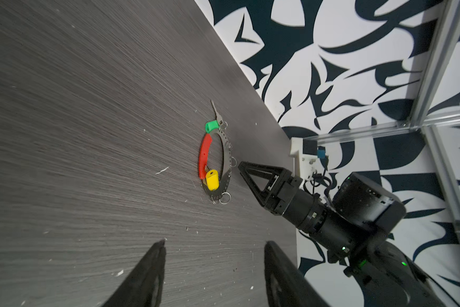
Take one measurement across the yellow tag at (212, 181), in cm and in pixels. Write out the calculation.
True size ≈ 4.0 cm
Opposite edges: (211, 169), (214, 190)
Apparent size = √((214 − 211)² + (190 − 169)²) = 21 px
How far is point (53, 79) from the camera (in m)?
0.168
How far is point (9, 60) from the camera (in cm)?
14.6
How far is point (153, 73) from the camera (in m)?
0.260
